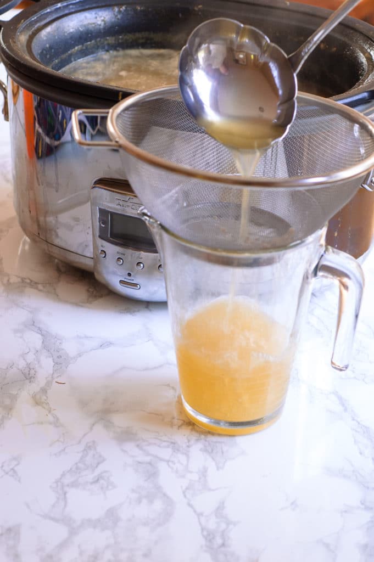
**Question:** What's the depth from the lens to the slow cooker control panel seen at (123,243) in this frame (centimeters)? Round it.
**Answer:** 94

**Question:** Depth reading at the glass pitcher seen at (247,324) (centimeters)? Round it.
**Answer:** 80

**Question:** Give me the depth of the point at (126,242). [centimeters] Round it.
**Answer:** 94

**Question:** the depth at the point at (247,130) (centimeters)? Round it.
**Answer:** 79

